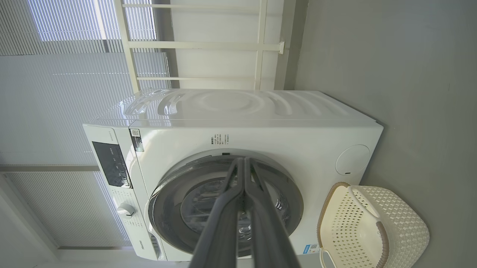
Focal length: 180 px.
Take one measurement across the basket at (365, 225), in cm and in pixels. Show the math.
Actual span ≈ 29.7 cm
Endpoints: (318, 225), (425, 225)
Span in pixels = 425 - 318 = 107 px
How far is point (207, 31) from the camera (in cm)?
109.7
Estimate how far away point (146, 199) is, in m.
0.549
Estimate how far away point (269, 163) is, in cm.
47.0
